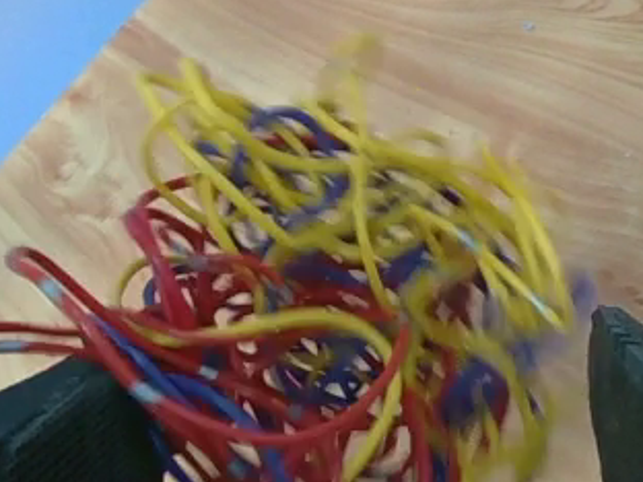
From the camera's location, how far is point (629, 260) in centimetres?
31.7

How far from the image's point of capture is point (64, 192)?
0.537 m

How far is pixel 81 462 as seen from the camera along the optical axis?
0.105 m

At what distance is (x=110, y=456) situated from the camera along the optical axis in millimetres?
113

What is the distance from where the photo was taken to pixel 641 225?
12.65 inches

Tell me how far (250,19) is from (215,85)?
0.048 meters

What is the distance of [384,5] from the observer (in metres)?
0.465

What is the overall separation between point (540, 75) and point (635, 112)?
0.052 meters

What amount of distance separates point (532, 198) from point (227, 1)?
274 millimetres

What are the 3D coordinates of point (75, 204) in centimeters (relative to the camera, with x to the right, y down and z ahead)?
(-13.8, -2.1, 52.5)

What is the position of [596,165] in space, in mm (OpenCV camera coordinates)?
(111, -30, 345)

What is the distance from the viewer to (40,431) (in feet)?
0.315

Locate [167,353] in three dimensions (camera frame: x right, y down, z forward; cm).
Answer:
(-2.2, 1.6, 13.3)

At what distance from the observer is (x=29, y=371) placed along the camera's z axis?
47.3 cm

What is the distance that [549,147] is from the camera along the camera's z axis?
362 millimetres
